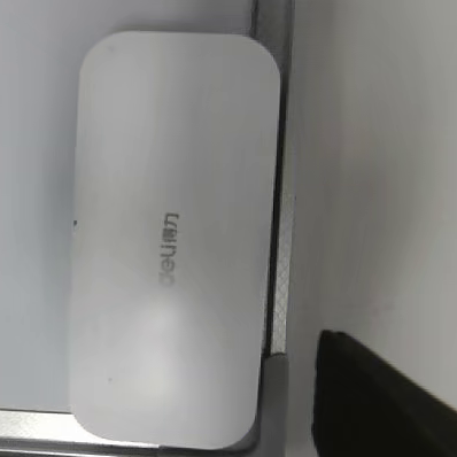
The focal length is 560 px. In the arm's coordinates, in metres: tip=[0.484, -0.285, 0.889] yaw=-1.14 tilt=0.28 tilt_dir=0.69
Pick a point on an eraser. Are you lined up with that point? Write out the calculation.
Eraser: at (172, 230)
Spot straight below the gripper: (155, 311)
Error right in the image ≈ 0.005 m
Error up in the image ≈ 0.025 m
Image right, in the arm's axes = (cos(yaw), sin(yaw)) = (cos(-1.14), sin(-1.14)) = (0.418, -0.909)
Image up, in the arm's axes = (-sin(yaw), cos(yaw)) = (0.909, 0.418)
Move = error right · image right + error up · image up = 0.005 · (0.418, -0.909) + 0.025 · (0.909, 0.418) = (0.025, 0.006) m
New position = tip + move = (0.484, -0.285) + (0.025, 0.006) = (0.509, -0.279) m
Length of the move = √(0.025² + 0.006²) = 0.026 m
Lined up (within 0.02 m)? 0.026 ≥ 0.02, so no
